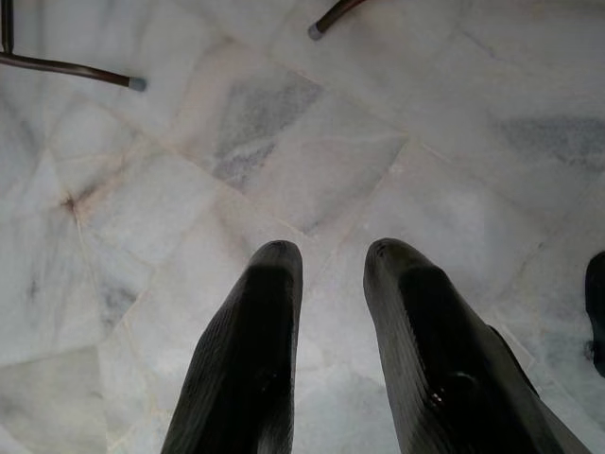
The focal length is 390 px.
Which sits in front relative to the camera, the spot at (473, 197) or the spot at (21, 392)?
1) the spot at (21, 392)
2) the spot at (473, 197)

2

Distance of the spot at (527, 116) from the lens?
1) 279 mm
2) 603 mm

2

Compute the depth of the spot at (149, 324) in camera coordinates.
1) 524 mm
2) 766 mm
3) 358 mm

2

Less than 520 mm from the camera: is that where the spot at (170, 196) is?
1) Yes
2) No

2

